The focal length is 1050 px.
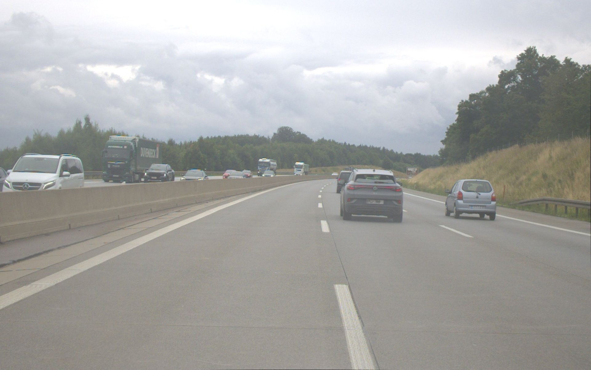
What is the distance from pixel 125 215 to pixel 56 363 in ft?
71.3

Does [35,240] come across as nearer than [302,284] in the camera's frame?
No

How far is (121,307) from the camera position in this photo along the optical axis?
11310 millimetres

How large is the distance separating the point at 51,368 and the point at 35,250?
10.8 m

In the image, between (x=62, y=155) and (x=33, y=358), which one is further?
(x=62, y=155)

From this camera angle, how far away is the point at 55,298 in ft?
39.1

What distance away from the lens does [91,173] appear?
129 feet

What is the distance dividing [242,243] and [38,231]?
4330 millimetres

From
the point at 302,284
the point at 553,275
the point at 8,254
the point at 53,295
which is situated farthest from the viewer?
the point at 8,254

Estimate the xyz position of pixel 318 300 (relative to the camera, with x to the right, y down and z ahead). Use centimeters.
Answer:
(29, 138, 1229)

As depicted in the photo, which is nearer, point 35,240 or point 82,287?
point 82,287

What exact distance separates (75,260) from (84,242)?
4.37 metres

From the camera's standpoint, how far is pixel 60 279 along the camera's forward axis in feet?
45.1

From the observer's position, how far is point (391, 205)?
3027 centimetres

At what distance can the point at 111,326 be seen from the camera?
32.9 ft

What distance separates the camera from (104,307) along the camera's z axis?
11.3 metres

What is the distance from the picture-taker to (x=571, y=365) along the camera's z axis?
332 inches

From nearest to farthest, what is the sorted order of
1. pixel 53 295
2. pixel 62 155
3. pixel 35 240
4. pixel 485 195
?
pixel 53 295, pixel 35 240, pixel 485 195, pixel 62 155

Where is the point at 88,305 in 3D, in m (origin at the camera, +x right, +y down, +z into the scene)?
(-2.21, 1.32, 11.33)

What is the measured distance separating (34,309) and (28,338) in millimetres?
1845

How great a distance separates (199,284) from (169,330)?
12.1 ft

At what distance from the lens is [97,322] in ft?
33.5

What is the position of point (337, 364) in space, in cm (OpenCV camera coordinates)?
(35, 143, 832)
